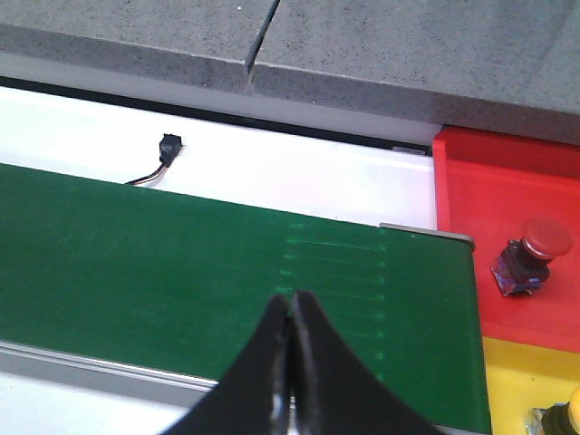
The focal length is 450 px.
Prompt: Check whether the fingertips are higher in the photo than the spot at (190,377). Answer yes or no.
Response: Yes

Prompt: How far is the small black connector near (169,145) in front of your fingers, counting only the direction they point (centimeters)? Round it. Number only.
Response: 40

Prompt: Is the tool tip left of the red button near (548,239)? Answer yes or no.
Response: Yes

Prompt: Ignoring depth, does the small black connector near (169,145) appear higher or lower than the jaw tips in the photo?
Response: Higher

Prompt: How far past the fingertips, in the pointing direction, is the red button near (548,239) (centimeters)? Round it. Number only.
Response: 24

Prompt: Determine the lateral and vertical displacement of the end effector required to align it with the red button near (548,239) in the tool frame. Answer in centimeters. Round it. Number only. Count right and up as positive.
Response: (21, -8)

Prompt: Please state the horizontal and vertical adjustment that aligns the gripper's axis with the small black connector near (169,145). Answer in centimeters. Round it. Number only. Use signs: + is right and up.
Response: (-14, -4)

